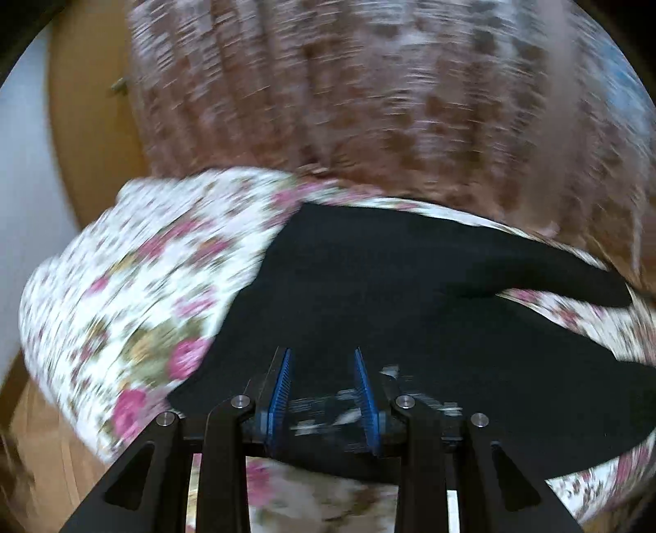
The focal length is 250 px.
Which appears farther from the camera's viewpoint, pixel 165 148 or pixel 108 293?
pixel 165 148

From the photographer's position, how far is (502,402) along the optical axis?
17.1 centimetres

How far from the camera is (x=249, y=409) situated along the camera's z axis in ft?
0.23

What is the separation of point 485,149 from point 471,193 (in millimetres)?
117

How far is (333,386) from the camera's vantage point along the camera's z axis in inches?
7.76

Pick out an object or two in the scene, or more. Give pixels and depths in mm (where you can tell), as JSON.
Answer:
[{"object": "brown patterned curtain", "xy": [369, 103], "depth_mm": 382}, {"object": "wooden panel", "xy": [90, 123]}, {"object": "floral bedspread", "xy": [143, 287], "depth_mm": 304}]

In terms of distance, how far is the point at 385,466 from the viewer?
0.476 ft

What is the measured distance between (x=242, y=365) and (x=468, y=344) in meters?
0.23

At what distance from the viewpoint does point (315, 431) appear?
0.17 metres

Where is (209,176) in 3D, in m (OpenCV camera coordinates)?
(-0.304, -0.292, 0.583)

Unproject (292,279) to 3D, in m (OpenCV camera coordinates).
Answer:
(-0.036, -0.007, 0.305)

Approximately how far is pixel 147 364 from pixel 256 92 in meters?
0.53

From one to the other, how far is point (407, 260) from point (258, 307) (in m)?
0.20

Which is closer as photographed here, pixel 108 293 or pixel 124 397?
pixel 124 397

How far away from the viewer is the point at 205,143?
51.3cm

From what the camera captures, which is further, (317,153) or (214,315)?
(317,153)

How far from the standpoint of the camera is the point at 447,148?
402 millimetres

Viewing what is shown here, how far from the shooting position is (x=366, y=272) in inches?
12.07
